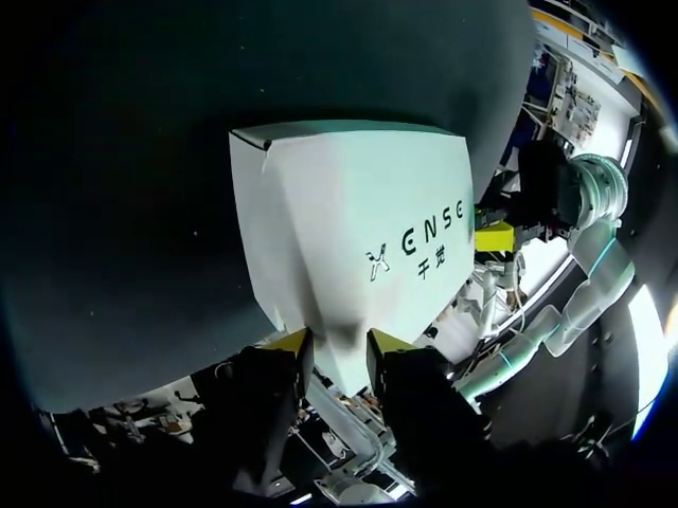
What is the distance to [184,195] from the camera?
3.68 inches

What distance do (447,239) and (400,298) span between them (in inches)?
2.88

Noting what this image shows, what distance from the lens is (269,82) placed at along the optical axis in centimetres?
8.4

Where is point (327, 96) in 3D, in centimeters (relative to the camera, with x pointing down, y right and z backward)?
(-9.0, -0.8, -11.0)

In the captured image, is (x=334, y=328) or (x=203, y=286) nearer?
(x=334, y=328)

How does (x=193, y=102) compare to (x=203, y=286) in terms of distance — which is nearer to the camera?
(x=193, y=102)

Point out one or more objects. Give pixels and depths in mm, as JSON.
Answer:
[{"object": "white box", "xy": [350, 233], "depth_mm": 91}]

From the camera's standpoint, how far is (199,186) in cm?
9.7

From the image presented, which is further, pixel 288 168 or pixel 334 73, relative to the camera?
pixel 334 73

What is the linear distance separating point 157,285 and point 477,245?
26.0 centimetres

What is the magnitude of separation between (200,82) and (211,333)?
0.653 feet

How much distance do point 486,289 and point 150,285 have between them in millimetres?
1625

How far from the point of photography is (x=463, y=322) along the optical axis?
4.788 m

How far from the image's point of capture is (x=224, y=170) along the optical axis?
0.101m

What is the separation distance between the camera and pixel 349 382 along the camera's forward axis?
110mm

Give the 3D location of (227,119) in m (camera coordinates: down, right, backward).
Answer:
(-0.062, -0.055, -0.084)

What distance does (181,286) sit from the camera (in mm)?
123

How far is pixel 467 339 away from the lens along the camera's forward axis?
15.690ft
